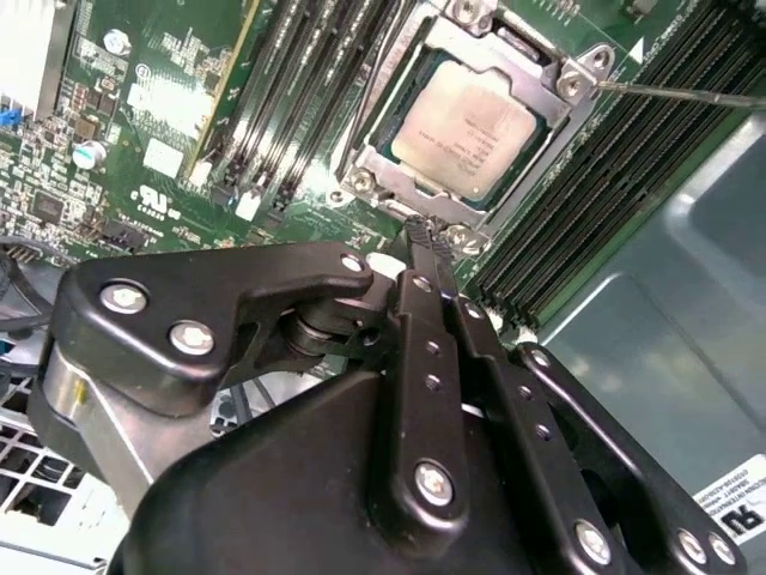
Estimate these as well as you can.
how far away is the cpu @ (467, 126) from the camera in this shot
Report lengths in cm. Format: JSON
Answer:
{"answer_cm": 17.2}
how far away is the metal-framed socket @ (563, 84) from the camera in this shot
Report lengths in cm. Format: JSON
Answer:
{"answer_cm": 16.6}
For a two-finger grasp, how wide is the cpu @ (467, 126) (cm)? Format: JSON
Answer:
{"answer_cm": 4.3}
